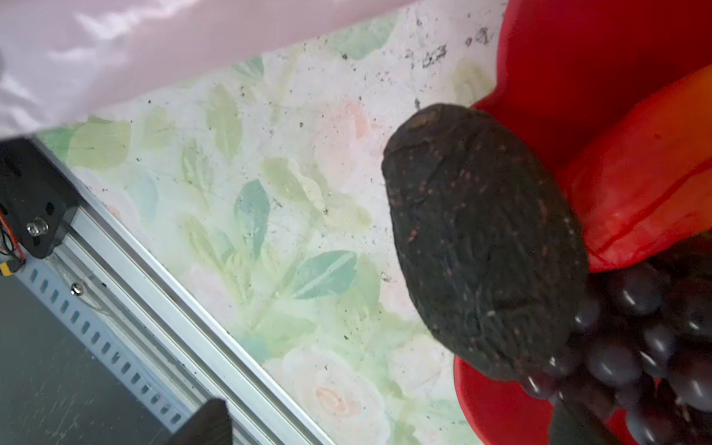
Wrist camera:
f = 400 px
Input: Who's farther from the camera here, the spot at 578,113 or the dark avocado at 481,240?
Output: That would be the spot at 578,113.
Input: Which one's further back, the spot at 160,270 or the spot at 424,188?
Output: The spot at 160,270 lies farther out.
Input: What is the Euclidean distance between the dark avocado at 481,240 and the spot at 535,335 (centimeters)?
Output: I get 3.3 cm.
Input: I'd like the distance from the camera to the spot at 535,335. [centimeters]
Output: Its depth is about 11.1 cm.
Input: Give the depth of the spot at 449,131 relative to the camera. [centimeters]
Output: It's roughly 9.9 cm from the lens.
Input: what is distance of the spot at 243,383 to the camera
[centimeters]
Output: 30.6 cm from the camera.
Input: Along the viewing direction, how far away is the spot at 561,359 (centimeters)?
Output: Somewhere near 14.2 cm.
